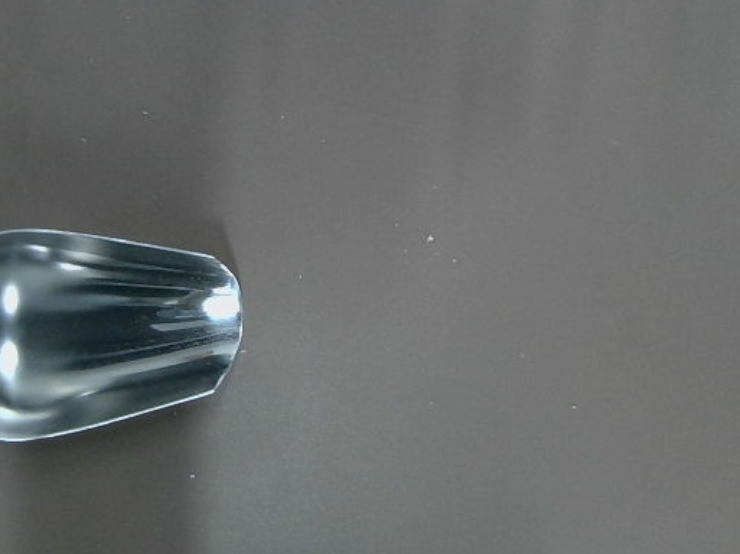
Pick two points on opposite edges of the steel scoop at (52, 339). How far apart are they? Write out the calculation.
Real size: about 9.7 cm
Endpoints: (52, 231), (52, 436)
Size in the image = 436 - 231 = 205 px
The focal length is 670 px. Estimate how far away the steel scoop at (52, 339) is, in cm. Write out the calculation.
Depth = focal length * real size / size in the image = 670 * 9.7 / 205 = 31.7 cm
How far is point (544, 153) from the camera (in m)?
0.351
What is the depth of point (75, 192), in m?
0.341
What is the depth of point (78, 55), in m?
0.337
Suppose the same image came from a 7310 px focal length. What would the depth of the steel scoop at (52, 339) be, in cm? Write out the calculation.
Depth = focal length * real size / size in the image = 7310 * 9.7 / 205 = 345.9 cm
